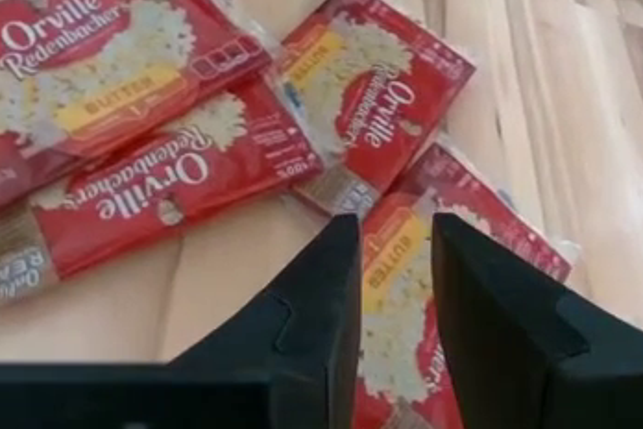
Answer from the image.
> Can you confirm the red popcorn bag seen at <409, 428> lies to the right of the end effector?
Yes
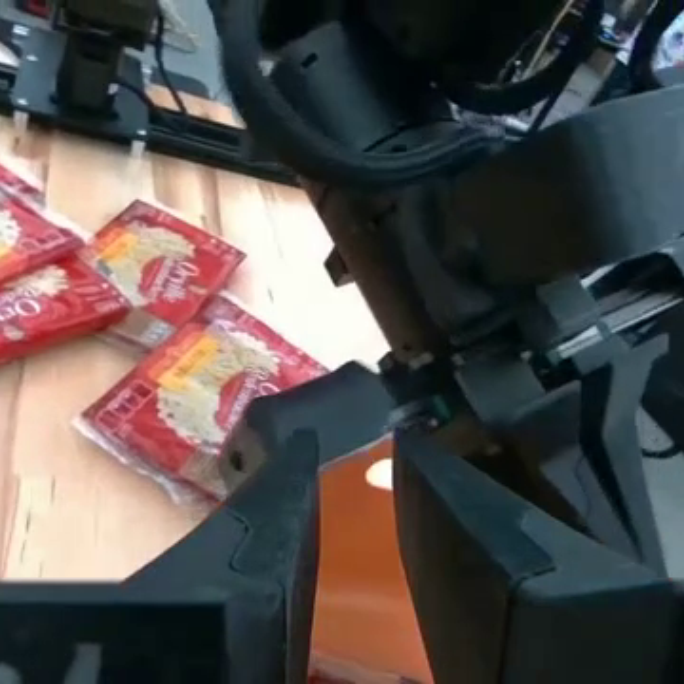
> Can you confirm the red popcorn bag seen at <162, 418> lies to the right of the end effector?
No
